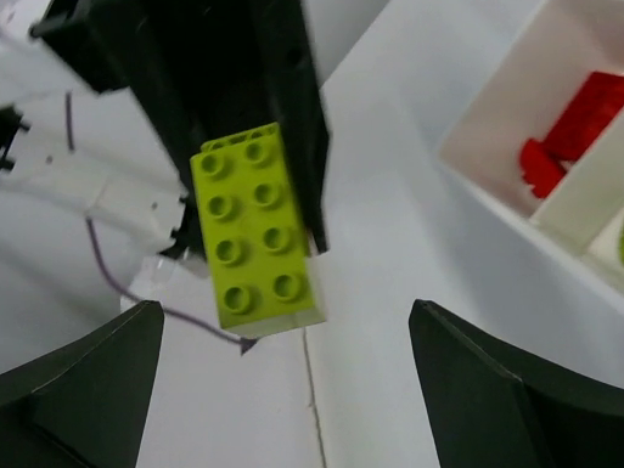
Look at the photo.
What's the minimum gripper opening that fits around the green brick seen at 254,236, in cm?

3.3

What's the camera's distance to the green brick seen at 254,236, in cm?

16.1

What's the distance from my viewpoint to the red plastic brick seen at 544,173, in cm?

34.0

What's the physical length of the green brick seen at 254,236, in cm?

7.5

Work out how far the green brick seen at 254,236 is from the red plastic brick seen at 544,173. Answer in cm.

26.7

